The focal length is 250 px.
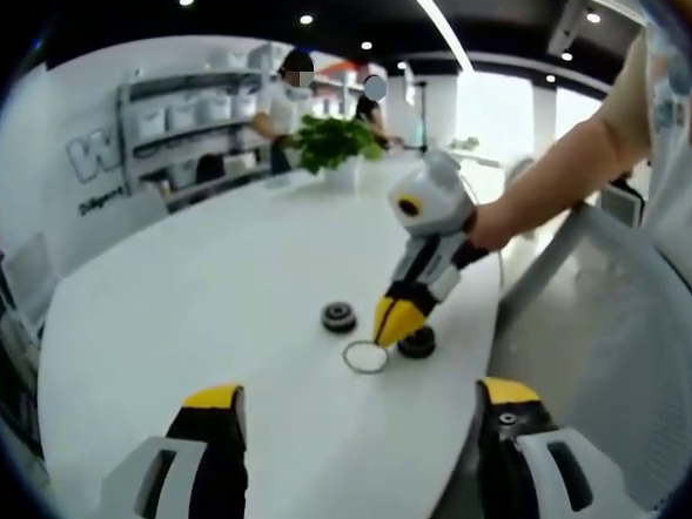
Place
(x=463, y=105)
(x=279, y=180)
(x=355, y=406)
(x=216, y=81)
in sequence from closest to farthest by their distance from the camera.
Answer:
(x=355, y=406) → (x=279, y=180) → (x=216, y=81) → (x=463, y=105)

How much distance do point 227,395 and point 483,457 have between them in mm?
106

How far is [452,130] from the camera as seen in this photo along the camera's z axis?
4328 mm

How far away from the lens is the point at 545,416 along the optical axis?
0.06m

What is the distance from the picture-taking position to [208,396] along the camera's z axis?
0.09 m

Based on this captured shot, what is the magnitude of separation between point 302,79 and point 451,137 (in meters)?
4.15

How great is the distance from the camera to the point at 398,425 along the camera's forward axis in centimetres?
18.1

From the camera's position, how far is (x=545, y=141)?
10.837 ft

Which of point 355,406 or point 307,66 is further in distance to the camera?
point 307,66

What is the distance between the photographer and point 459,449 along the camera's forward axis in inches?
5.92

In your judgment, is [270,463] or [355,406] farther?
[355,406]

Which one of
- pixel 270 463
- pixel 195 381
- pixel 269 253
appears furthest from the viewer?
pixel 269 253

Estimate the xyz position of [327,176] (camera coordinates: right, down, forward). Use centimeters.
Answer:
(-7.5, -32.7, 94.9)

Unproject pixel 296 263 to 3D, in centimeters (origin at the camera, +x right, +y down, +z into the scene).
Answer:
(-8.9, 0.7, 44.5)

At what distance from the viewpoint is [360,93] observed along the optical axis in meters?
3.39

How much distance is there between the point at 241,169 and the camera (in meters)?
2.28

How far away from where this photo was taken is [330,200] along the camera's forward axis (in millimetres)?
788

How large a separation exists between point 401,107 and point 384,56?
1.18 meters

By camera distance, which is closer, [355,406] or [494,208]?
[355,406]

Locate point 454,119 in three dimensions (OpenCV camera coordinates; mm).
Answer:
(2171, -2912, 4203)

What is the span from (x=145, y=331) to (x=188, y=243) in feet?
1.12

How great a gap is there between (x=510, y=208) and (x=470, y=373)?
0.626 ft

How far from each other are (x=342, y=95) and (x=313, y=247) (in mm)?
3451
